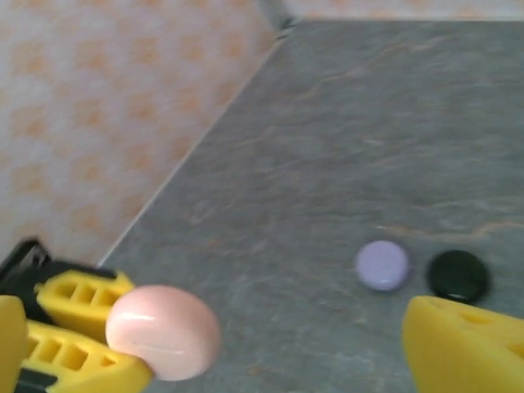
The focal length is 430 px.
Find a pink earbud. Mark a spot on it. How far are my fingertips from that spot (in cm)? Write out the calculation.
Where the fingertips would meet: at (214, 315), depth ≈ 9.3 cm
Pink earbud: at (161, 325), depth ≈ 16.6 cm
Ahead = object depth − fingertip depth = 16.6 − 9.3 = 7.3 cm
Right of the fingertips ≈ -2.1 cm
Down from the fingertips ≈ 3.1 cm
Total distance = √(ahead² + right² + down²) = √(7.3² + (-2.1)² + 3.1²) = 8.2 cm
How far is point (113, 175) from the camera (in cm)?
75.5
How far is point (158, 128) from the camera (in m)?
0.785
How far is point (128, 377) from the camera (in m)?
0.174
